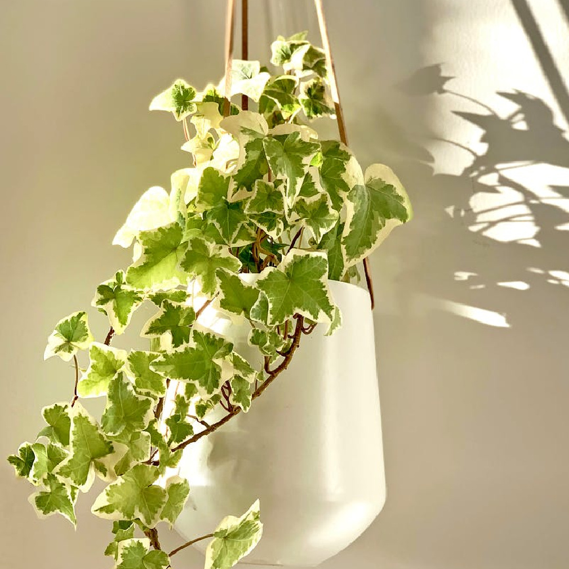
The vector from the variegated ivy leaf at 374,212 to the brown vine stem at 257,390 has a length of 5 inches.
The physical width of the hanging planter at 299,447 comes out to 4 inches.
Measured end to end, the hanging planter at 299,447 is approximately 7 inches.
